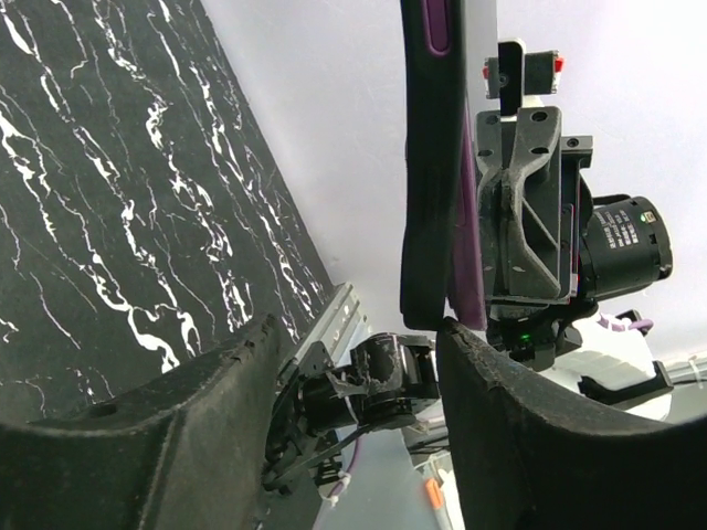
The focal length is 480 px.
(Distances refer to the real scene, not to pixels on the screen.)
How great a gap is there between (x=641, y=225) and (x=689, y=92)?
17.11 inches

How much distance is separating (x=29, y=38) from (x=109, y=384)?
0.257 metres

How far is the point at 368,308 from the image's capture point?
784 mm

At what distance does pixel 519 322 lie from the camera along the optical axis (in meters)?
0.342

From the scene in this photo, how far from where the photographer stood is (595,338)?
41.3 cm

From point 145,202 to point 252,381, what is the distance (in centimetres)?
33.8

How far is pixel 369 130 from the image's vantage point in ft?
2.263

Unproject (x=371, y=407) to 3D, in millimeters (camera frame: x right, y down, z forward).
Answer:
(17, 134, 447)

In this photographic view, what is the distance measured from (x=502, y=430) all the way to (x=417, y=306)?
0.061m

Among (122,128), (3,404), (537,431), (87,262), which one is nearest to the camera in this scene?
(537,431)

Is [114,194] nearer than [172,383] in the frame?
No

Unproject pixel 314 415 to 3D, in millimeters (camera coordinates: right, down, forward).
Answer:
(-40, 154, 487)

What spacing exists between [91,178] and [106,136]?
0.162 ft

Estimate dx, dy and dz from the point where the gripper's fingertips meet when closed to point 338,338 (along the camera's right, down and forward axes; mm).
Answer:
(-21, 84, 520)

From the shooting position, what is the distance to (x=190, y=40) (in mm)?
575

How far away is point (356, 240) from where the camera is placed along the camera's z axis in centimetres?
74.7

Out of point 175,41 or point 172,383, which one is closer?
point 172,383

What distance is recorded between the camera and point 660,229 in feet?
0.926

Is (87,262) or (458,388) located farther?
(87,262)

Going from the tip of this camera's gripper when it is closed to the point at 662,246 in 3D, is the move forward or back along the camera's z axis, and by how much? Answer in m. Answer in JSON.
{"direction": "forward", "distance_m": 0.132}

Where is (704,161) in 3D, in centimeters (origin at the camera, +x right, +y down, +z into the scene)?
(46.0, -13.5, 61.0)

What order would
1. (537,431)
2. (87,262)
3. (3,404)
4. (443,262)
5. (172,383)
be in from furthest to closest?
(87,262)
(3,404)
(443,262)
(172,383)
(537,431)

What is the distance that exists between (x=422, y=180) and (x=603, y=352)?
395 millimetres

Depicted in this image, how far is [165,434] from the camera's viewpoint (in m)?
0.063

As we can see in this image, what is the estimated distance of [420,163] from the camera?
0.106m

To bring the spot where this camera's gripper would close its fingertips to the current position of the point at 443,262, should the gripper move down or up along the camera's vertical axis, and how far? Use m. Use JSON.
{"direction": "up", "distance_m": 0.020}

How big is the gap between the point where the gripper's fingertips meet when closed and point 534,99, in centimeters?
20.1
